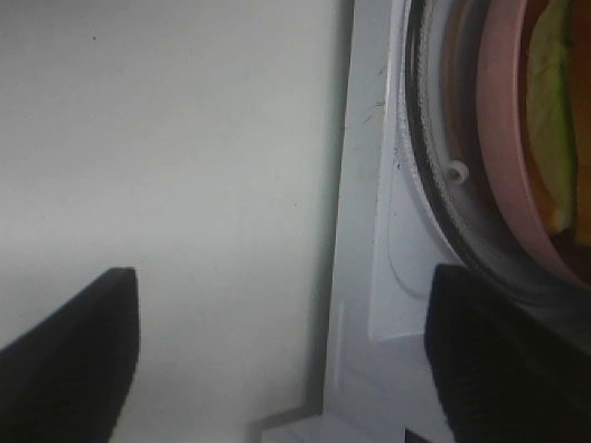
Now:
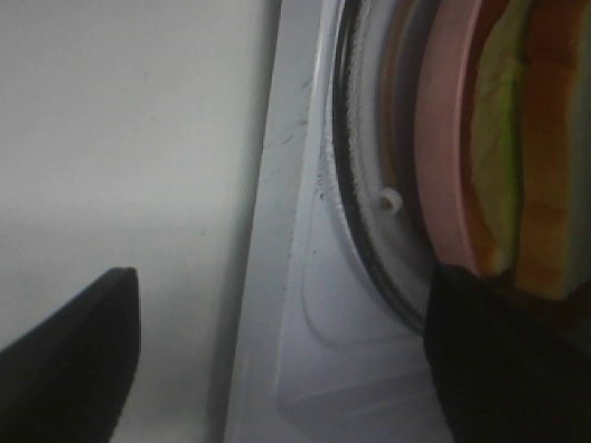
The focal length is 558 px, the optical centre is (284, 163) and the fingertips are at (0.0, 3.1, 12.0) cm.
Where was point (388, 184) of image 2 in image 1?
[456, 157]
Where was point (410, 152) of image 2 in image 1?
[473, 129]
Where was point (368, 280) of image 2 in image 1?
[444, 239]
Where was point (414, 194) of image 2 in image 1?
[480, 164]
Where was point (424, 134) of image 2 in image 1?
[487, 109]
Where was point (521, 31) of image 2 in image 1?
[563, 20]
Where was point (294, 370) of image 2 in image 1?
[386, 315]
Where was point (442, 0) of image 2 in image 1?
out of view
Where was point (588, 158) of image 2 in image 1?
out of view
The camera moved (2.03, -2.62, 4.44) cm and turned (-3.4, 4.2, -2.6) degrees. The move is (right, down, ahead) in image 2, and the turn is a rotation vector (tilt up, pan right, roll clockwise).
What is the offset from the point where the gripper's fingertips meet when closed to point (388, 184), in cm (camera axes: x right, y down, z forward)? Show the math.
Same point in image 1: (456, 157)
Lens distortion: small
With the camera's turn undone = (456, 157) rotated by (3.4, -4.2, 2.6) degrees = (413, 131)
Shift in y = 131 - 184 = -53 px
Pixels from centre = 131 - 163 = -32 px
Depth = (focal length * move down - pixels from centre * move ahead) / shift = (558 * (-2.62) - (-32) * 4.44) / (-53) = (-1461.96 - (-142.08)) / (-53) = -1319.88 / (-53) = 24.9 cm
Right of the camera = (x - centre x) * depth / focal length = (388 - 284) * 24.9 / 558 = 4.6 cm
Down from the camera = (y - centre y) * depth / focal length = (184 - 163) * 24.9 / 558 = 0.9 cm
Offset = (right, down, depth) - fingertips = (4.6, 0.9, 24.9) - (0.0, 3.1, 12.0) = (4.6, -2.2, 12.9) cm
Between the fingers? no
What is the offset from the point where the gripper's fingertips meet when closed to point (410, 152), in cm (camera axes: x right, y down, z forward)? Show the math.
Same point in image 1: (473, 129)
Lens distortion: small
With the camera's turn undone = (473, 129) rotated by (3.4, -4.2, 2.6) degrees = (431, 104)
Shift in y = 104 - 152 = -48 px
Pixels from centre = 104 - 163 = -59 px
Depth = (focal length * move down - pixels from centre * move ahead) / shift = (558 * (-2.62) - (-59) * 4.44) / (-48) = (-1461.96 - (-261.96)) / (-48) = -1200 / (-48) = 25.0 cm
Right of the camera = (x - centre x) * depth / focal length = (410 - 284) * 25.0 / 558 = 5.6 cm
Down from the camera = (y - centre y) * depth / focal length = (152 - 163) * 25.0 / 558 = -0.5 cm
Offset = (right, down, depth) - fingertips = (5.6, -0.5, 25.0) - (0.0, 3.1, 12.0) = (5.6, -3.6, 13.0) cm
Between the fingers? no
